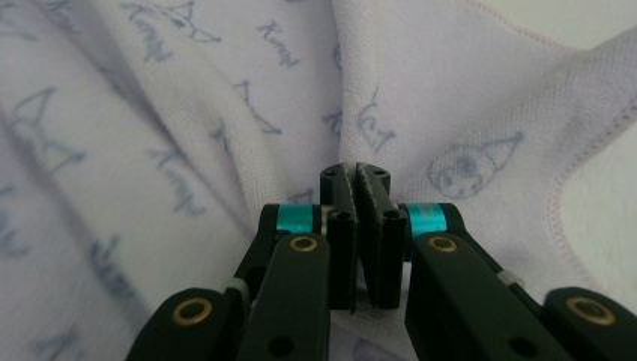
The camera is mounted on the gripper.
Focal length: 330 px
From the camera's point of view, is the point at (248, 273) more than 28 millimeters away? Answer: Yes
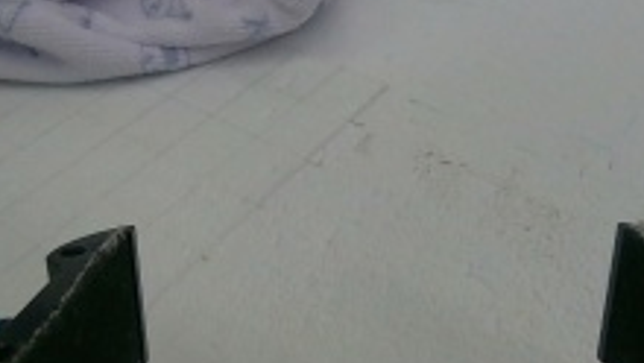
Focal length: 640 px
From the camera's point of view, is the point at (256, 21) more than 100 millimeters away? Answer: Yes
